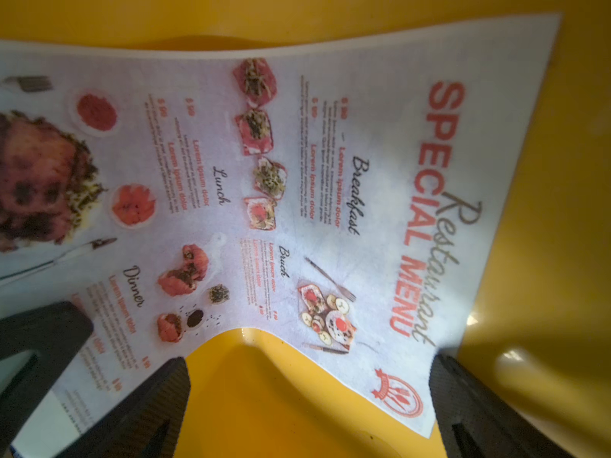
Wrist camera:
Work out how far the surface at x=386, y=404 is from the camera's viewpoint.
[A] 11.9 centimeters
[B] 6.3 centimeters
A
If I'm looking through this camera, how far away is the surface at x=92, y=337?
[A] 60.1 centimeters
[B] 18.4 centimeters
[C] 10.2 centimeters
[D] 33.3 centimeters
C
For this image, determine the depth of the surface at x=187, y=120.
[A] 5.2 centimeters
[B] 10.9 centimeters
B
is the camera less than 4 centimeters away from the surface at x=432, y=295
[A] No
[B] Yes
A
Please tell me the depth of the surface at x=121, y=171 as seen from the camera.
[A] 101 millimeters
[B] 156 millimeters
A
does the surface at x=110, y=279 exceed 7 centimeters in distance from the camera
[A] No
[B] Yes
B
